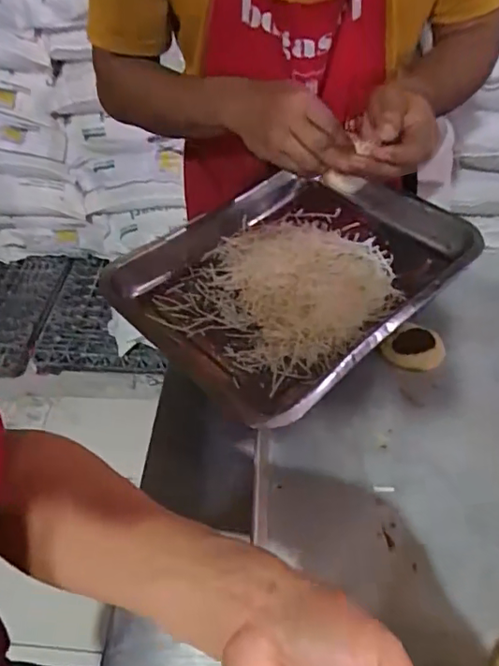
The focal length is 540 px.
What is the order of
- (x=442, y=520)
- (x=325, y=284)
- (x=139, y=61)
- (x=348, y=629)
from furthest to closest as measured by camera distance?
(x=139, y=61)
(x=325, y=284)
(x=442, y=520)
(x=348, y=629)

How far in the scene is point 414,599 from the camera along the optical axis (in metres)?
0.408

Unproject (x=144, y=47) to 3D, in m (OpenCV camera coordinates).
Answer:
(-0.127, -0.347, 0.657)

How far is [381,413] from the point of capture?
51.1 cm

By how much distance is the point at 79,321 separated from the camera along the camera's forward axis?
177.2cm

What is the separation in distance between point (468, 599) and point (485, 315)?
281 millimetres

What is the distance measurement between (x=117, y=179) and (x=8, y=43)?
0.449 m

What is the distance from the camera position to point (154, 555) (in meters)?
0.274

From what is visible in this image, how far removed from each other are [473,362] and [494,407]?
0.051 meters

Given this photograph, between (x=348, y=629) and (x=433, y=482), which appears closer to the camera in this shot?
(x=348, y=629)

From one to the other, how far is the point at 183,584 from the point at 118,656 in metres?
0.177

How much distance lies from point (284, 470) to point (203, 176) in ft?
1.830

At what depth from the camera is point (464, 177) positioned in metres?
1.439

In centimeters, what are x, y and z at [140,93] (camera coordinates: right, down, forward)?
(-13.2, -29.2, 65.8)

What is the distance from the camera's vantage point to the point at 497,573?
0.412m

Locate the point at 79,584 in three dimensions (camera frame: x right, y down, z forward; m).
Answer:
(-0.095, 0.140, 0.303)

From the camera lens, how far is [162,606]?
269 mm

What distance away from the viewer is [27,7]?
1.370 m

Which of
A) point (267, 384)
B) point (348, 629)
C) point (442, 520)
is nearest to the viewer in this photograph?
point (348, 629)

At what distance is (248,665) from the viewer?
0.235 metres

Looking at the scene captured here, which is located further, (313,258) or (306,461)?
(313,258)

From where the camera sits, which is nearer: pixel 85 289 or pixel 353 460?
pixel 353 460

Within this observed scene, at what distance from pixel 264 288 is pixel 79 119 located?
4.127 ft
